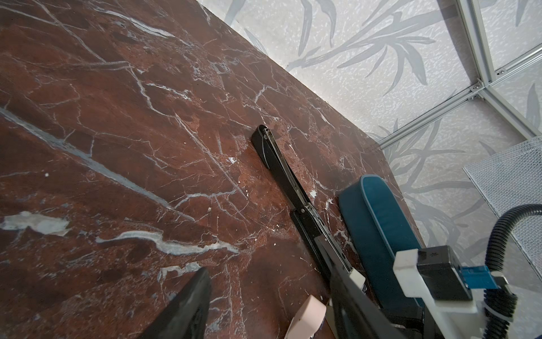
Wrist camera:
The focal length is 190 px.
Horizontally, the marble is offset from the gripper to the left.
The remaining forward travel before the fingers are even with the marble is 18.4 cm.
